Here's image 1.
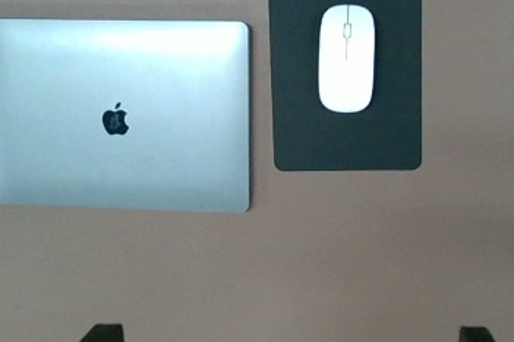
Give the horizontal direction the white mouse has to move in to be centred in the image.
Left.
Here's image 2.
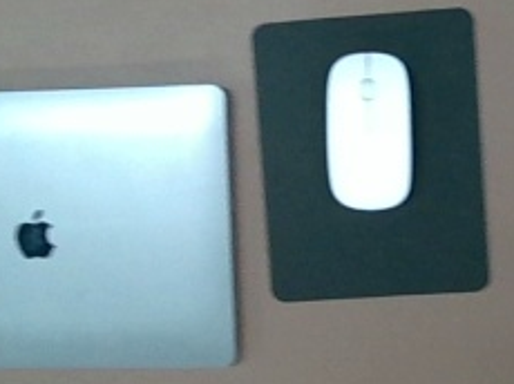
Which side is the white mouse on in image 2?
Right.
